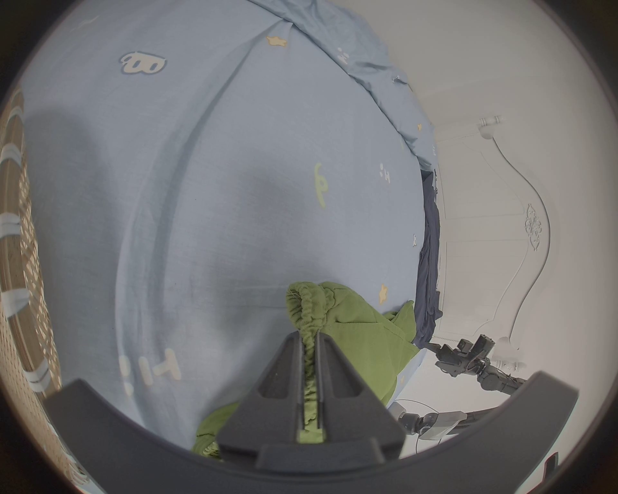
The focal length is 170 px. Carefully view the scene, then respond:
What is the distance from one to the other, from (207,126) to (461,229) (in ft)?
3.603

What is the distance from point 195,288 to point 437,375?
1123mm

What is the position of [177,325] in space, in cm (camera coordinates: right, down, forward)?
(-9.1, 5.4, 9.1)

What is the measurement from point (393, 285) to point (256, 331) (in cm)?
29.4

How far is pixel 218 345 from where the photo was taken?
0.357ft

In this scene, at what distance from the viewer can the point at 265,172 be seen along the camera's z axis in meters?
0.139

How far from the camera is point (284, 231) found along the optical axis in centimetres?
15.3

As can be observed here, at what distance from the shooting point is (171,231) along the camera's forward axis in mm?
91

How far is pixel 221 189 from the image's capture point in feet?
0.376

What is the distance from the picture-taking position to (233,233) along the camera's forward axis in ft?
0.399

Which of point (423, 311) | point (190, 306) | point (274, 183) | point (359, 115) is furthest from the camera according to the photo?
point (423, 311)

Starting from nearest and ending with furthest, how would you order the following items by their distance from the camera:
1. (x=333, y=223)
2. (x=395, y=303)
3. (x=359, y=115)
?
(x=333, y=223), (x=359, y=115), (x=395, y=303)

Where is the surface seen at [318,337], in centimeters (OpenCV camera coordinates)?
(0.5, 4.7, 8.1)

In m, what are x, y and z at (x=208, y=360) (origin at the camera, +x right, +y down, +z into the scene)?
(-0.078, 0.088, 0.102)

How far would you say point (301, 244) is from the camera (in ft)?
0.543

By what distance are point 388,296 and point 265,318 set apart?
0.855 feet

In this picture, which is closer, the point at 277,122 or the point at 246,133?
the point at 246,133

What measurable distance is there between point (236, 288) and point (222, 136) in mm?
125

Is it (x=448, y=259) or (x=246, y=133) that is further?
(x=448, y=259)

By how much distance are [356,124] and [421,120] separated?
1.462 ft

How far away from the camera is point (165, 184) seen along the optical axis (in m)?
0.087

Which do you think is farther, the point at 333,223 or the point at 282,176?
the point at 333,223

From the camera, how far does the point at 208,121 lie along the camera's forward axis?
0.337ft
